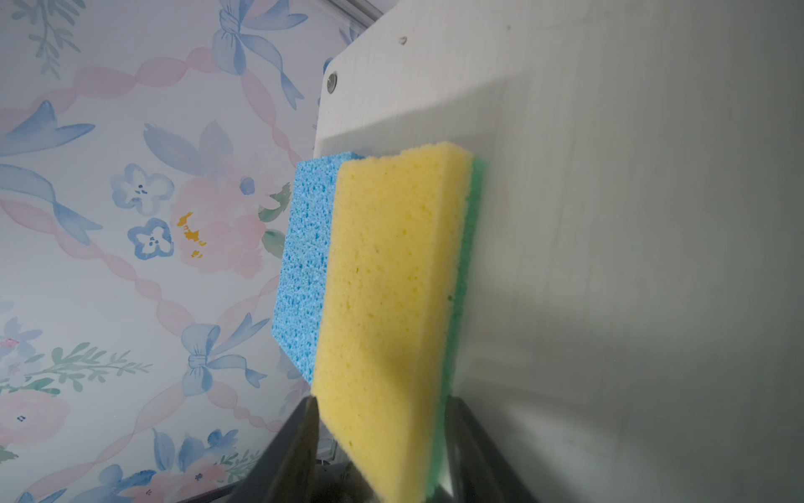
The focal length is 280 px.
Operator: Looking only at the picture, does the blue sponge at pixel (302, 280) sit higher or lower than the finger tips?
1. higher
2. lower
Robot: 1
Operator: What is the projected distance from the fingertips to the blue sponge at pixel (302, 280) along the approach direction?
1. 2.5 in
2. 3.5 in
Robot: 2
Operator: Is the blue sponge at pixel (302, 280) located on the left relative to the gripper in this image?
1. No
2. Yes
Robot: 2
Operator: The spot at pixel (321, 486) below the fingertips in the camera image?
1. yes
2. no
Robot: 1
